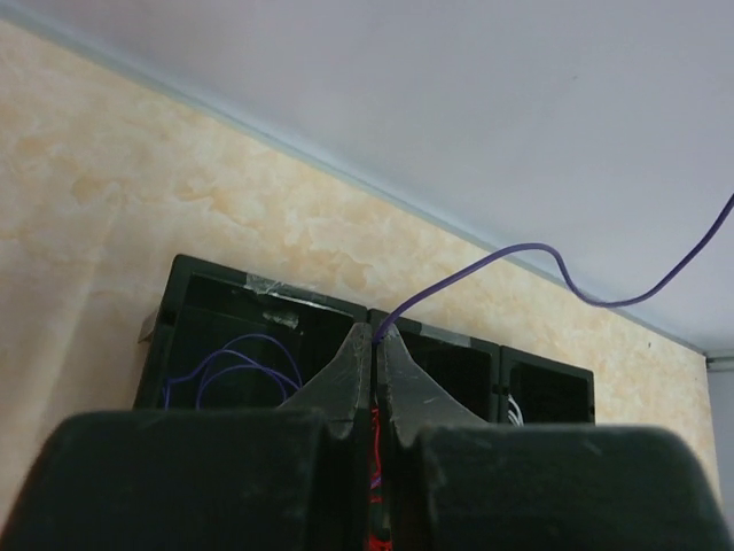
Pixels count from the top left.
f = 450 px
**Question:** Range to the spot at x=557, y=468, in metres? Roughly is fine. Use a full sentence.
**Answer:** From the lens, the spot at x=557, y=468 is about 0.03 metres away.

**Question:** how far away is the spot at x=557, y=468 from the spot at x=219, y=269
[metres] Roughly is fine. Use a full sentence.
**Answer:** Measured in 3D, the distance from the spot at x=219, y=269 to the spot at x=557, y=468 is 0.23 metres.

**Question:** Say which is nearer to the lens: the spot at x=133, y=243 or the spot at x=476, y=274. Use a full sentence.
**Answer:** Between the spot at x=133, y=243 and the spot at x=476, y=274, the one closer to the camera is the spot at x=133, y=243.

**Question:** i need the depth for the spot at x=219, y=269
[metres] Roughly is fine. Use a full sentence.
**Answer:** The depth of the spot at x=219, y=269 is 0.24 metres.

**Question:** Straight-line distance, the spot at x=476, y=274 to the spot at x=148, y=304, in metres? Roughly is fine. Use a full sentence.
**Answer:** Going straight from the spot at x=476, y=274 to the spot at x=148, y=304 covers 0.31 metres.

**Question:** Looking at this photo, what's the depth of the spot at x=51, y=117, in metres? Roughly is fine. Use a full sentence.
**Answer:** The z-distance from the camera to the spot at x=51, y=117 is 0.29 metres.

**Question:** depth of the spot at x=148, y=304
[metres] Roughly is fine. Use a full sentence.
**Answer:** Seen from the camera, the spot at x=148, y=304 lies at a depth of 0.29 metres.

